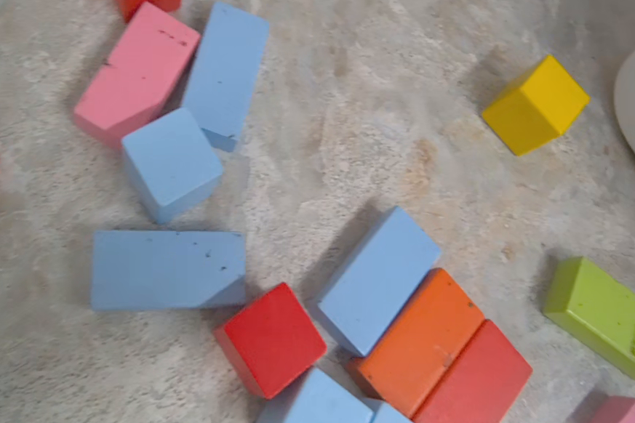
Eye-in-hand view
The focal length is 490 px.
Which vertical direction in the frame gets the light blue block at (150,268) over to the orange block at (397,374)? Down
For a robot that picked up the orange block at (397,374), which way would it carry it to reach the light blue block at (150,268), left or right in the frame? Left
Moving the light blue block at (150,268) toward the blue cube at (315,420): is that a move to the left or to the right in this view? Right
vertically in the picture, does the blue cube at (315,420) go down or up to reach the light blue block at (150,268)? Up
